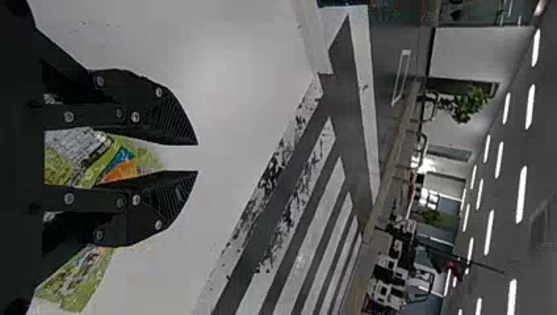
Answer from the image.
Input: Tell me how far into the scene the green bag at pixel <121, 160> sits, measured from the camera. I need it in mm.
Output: 269 millimeters
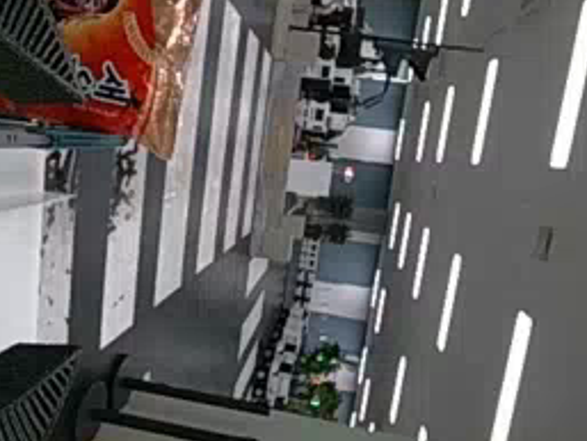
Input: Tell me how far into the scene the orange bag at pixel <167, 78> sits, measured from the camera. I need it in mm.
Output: 371 millimeters
